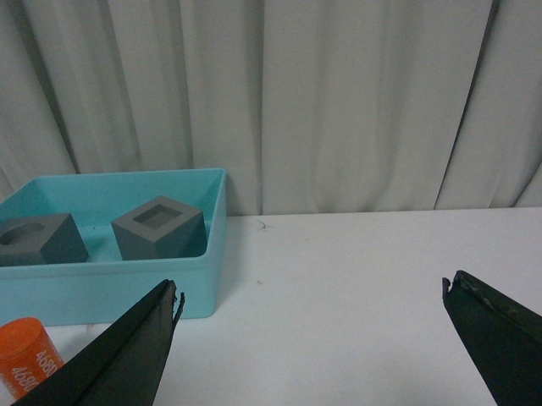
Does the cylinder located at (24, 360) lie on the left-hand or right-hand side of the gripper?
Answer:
left
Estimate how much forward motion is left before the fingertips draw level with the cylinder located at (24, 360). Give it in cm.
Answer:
11.4
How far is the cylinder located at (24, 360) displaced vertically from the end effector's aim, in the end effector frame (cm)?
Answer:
down: 20.0
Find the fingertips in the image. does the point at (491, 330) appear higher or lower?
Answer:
lower
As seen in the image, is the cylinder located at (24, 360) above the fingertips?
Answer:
no
